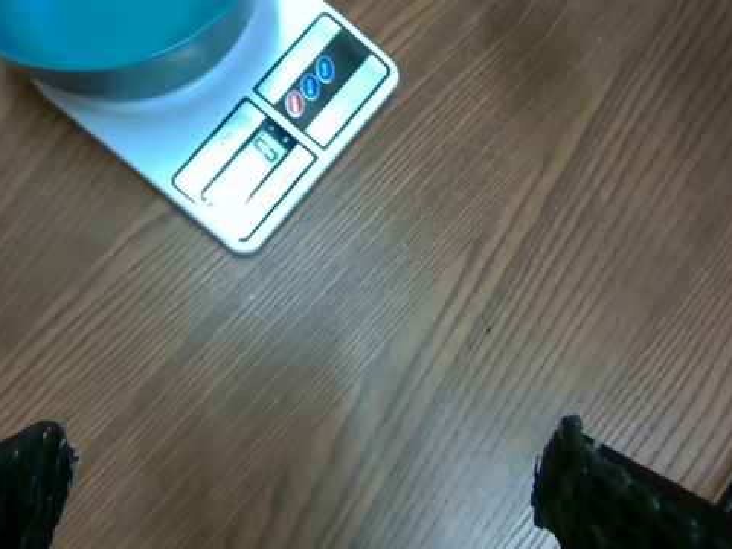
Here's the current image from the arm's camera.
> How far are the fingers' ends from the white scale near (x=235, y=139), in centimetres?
22.5 cm
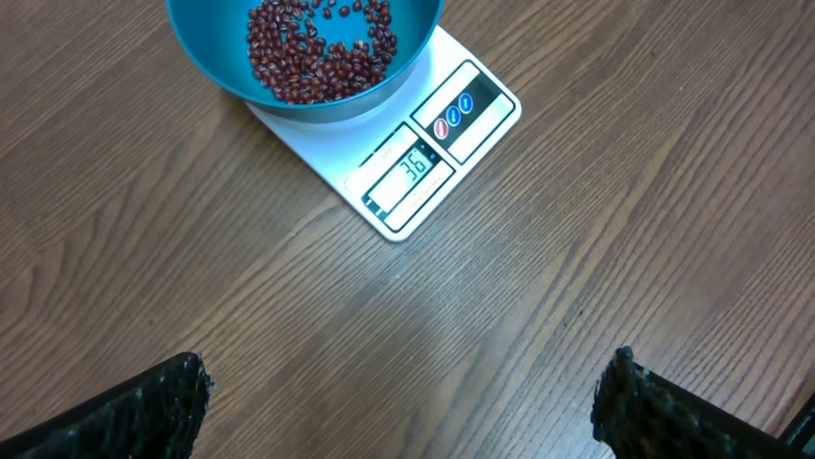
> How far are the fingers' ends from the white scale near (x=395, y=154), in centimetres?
23.6 cm
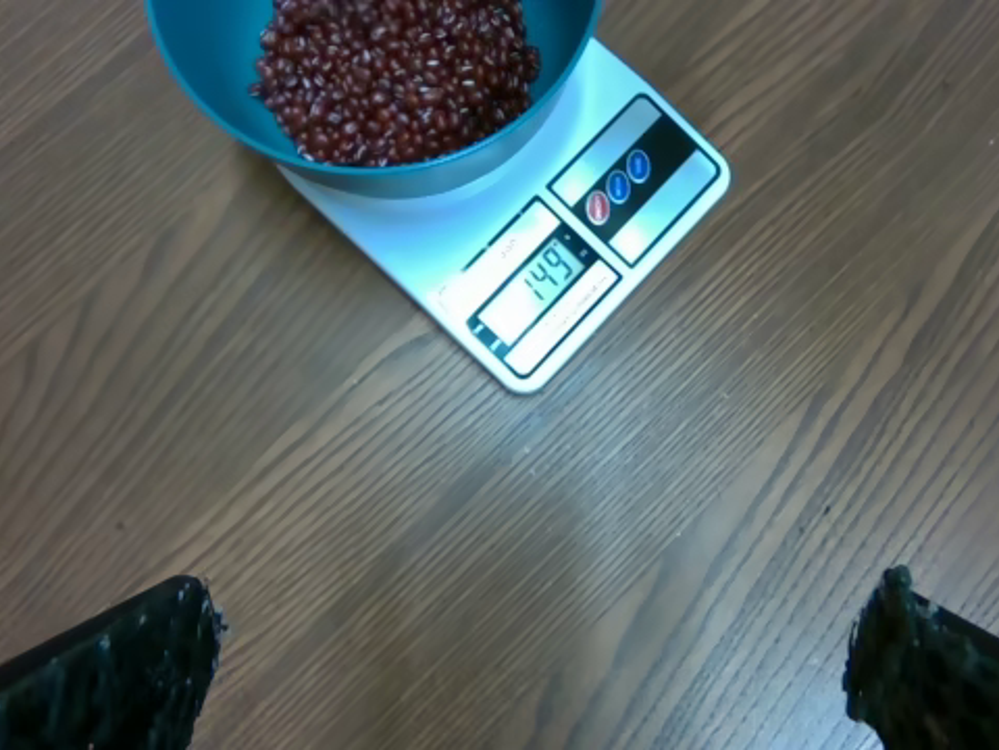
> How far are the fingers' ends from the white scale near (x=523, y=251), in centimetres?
23.6 cm
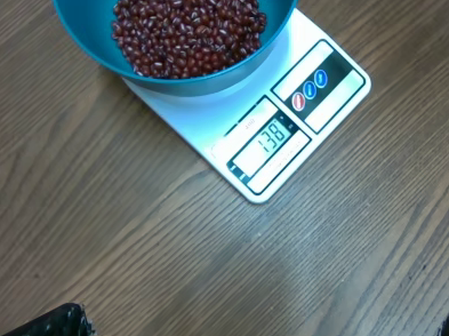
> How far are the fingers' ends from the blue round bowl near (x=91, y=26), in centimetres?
26.7 cm
